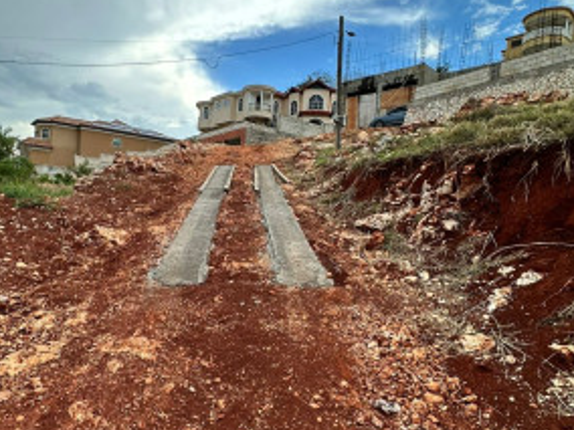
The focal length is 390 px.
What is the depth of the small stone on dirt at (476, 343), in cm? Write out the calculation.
Opposite edges: (458, 343), (495, 343)
Physical size ≈ 38.8 cm
Size in the image = 495 − 458 = 37 px
Depth = focal length × physical size / size in the image = 390 × 38.8 / 37 = 409.0 cm
